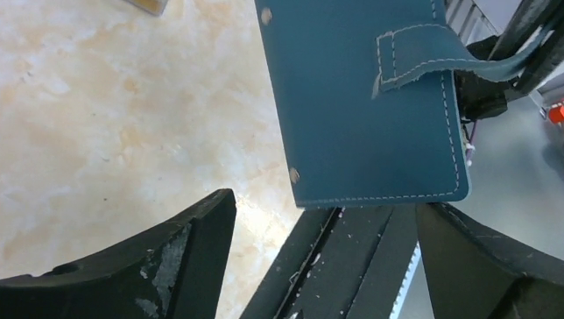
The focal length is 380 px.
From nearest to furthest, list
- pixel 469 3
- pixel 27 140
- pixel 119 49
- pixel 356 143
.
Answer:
pixel 356 143
pixel 27 140
pixel 119 49
pixel 469 3

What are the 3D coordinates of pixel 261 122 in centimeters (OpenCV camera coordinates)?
(-2.1, -4.0, 41.4)

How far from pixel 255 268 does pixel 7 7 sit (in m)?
0.31

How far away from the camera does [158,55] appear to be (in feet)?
1.24

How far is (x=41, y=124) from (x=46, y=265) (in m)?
0.11

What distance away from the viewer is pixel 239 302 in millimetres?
357

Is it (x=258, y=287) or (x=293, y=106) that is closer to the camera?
(x=293, y=106)

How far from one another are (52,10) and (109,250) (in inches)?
13.13

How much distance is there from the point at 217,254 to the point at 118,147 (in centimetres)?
24.6

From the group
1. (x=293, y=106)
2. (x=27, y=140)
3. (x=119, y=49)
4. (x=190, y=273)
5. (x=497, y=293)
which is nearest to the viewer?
(x=497, y=293)

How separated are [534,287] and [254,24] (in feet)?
1.40

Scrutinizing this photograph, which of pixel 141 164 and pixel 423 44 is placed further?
pixel 141 164

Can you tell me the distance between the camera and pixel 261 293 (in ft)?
1.22

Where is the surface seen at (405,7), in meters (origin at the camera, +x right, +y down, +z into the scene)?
(0.042, -0.051, 0.123)

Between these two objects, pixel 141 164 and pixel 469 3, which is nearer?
pixel 141 164

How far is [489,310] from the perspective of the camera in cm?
7.8

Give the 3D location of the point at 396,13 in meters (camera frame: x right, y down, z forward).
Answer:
(0.039, -0.050, 0.125)

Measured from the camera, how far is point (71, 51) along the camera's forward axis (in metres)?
0.34

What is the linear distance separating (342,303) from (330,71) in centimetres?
32.6

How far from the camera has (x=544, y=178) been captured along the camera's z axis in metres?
0.66

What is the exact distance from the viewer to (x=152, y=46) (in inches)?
14.85

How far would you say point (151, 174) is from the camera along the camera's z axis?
0.35m

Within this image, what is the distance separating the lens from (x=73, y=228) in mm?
313
